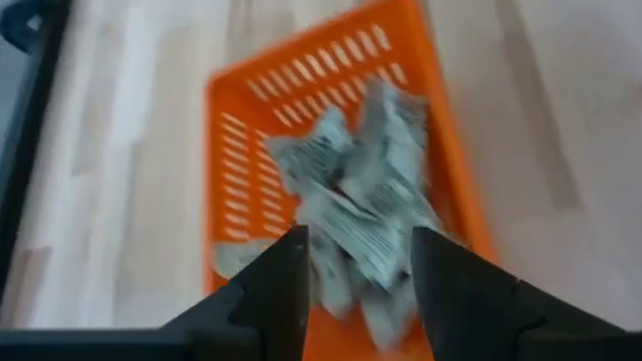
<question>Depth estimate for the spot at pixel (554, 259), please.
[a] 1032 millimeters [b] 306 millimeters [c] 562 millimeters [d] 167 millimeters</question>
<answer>[d]</answer>
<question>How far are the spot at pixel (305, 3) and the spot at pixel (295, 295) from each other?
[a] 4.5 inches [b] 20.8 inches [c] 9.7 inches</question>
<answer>[c]</answer>
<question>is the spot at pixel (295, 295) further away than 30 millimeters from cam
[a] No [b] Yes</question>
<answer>[b]</answer>
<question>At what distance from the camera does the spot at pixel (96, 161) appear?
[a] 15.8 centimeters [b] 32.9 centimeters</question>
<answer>[b]</answer>
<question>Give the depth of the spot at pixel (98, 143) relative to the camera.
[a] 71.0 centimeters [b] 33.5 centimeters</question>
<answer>[b]</answer>
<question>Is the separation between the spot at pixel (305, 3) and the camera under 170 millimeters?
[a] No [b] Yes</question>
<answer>[a]</answer>
